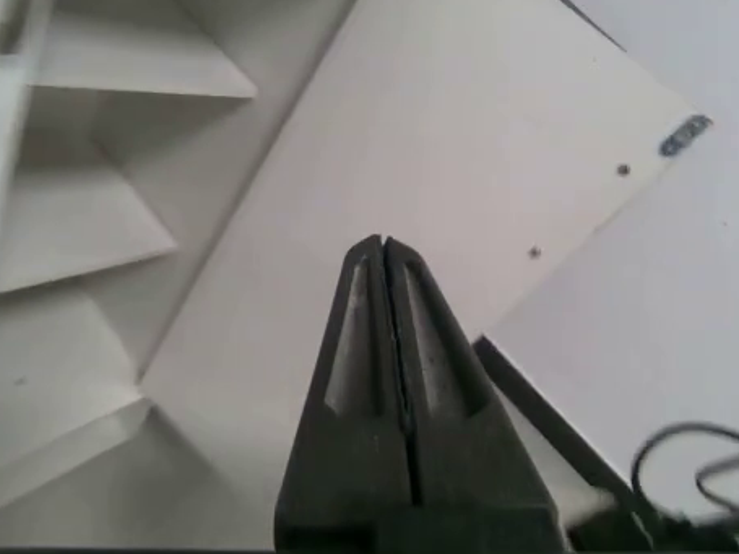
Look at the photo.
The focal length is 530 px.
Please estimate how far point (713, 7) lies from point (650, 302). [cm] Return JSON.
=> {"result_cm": 61.9}
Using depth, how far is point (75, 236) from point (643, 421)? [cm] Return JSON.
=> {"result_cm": 130.2}
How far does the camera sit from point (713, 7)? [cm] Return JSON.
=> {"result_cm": 109.3}
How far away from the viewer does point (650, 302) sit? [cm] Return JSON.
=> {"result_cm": 123.5}
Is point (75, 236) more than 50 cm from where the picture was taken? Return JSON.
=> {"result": false}
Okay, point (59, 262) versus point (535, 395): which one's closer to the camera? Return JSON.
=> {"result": "point (59, 262)"}
